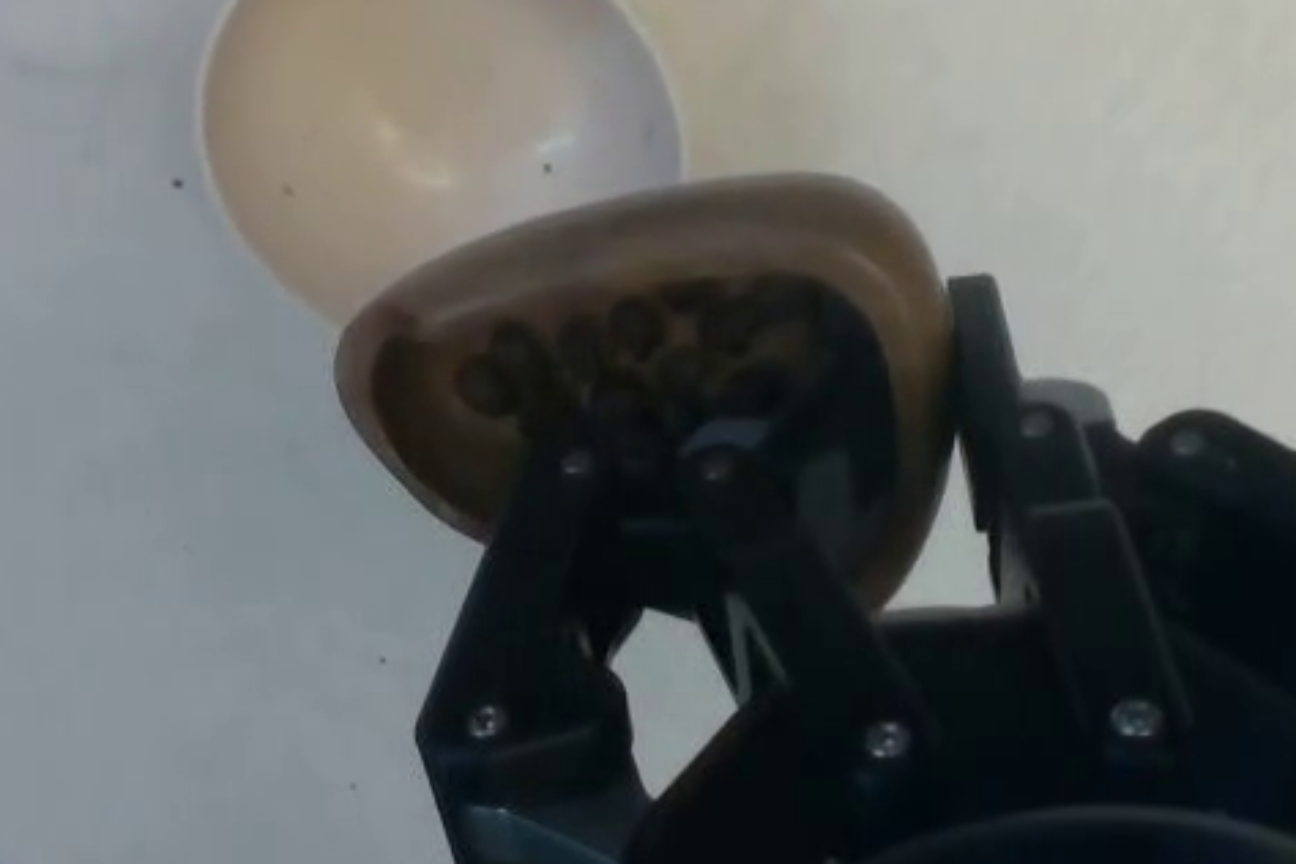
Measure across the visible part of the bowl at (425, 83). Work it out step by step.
Physical size ≈ 11.2 cm
Edge pixels: (212, 178), (620, 4)
Size in pixels = √((620 - 212)² + (178 - 4)²) = 444 px
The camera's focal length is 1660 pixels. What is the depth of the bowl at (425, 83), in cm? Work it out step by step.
Depth = focal length · physical size / size in pixels = 1660 · 11.2 / 444 = 41.9 cm
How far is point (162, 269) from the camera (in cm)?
49.1
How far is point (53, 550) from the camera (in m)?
0.562
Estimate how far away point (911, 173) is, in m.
0.468
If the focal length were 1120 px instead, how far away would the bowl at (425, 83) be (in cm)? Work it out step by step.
Depth = focal length · physical size / size in pixels = 1120 · 11.2 / 444 = 28.3 cm
